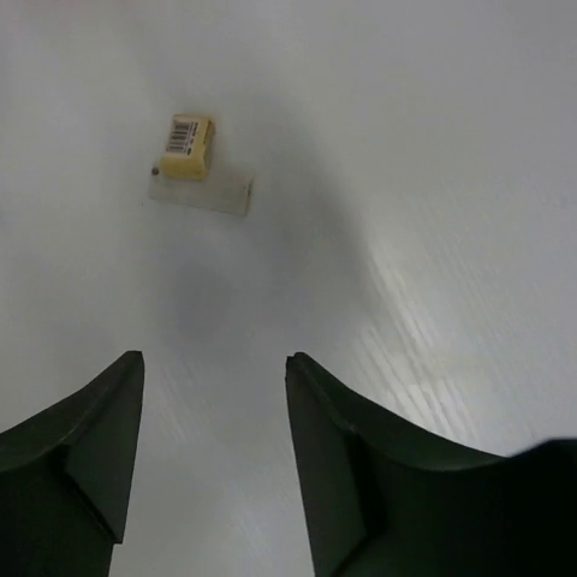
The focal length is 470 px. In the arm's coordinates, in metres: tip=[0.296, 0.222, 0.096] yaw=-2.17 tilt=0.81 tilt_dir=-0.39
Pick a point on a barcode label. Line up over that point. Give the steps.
Barcode label: at (185, 129)
Spot straight below the gripper: (259, 321)
Error right in the picture ≈ -0.035 m
Error up in the picture ≈ 0.099 m
Picture right, in the arm's axes = (cos(yaw), sin(yaw)) = (cos(-2.17), sin(-2.17)) = (-0.564, -0.826)
Picture up, in the arm's axes = (-sin(yaw), cos(yaw)) = (0.826, -0.564)
Move = error right · picture right + error up · picture up = -0.035 · (-0.564, -0.826) + 0.099 · (0.826, -0.564) = (0.102, -0.027) m
Target = tip + move = (0.296, 0.222) + (0.102, -0.027) = (0.398, 0.195) m
Length of the move = √(0.102² + (-0.027)²) = 0.106 m
Lined up before the move (within 0.02 m)? 0.106 ≥ 0.02, so no
